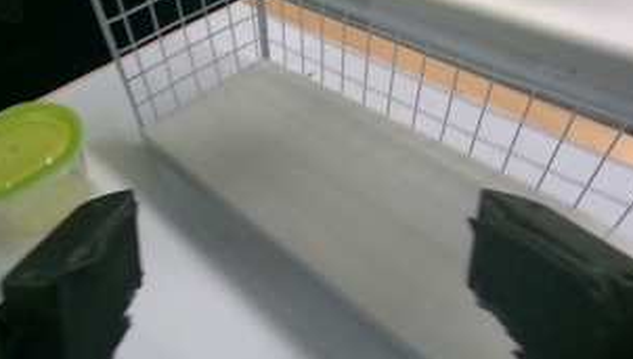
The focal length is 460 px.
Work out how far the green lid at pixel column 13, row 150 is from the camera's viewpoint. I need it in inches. 12.4 inches.
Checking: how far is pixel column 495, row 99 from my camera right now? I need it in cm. 42.7 centimetres.
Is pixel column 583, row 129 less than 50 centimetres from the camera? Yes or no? Yes.
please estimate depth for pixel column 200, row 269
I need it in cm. 31.0 centimetres.
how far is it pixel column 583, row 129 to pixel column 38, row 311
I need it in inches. 17.1 inches.
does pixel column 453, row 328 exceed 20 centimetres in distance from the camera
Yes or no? Yes.
